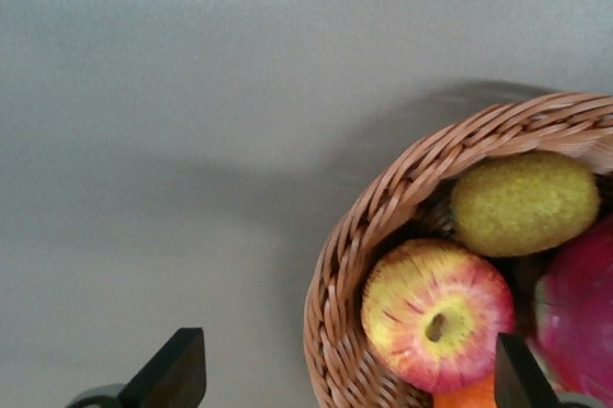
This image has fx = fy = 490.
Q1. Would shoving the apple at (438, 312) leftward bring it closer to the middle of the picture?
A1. yes

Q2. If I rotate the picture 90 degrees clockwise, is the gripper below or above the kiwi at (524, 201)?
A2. above

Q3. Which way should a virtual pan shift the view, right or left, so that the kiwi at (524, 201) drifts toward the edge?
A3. left

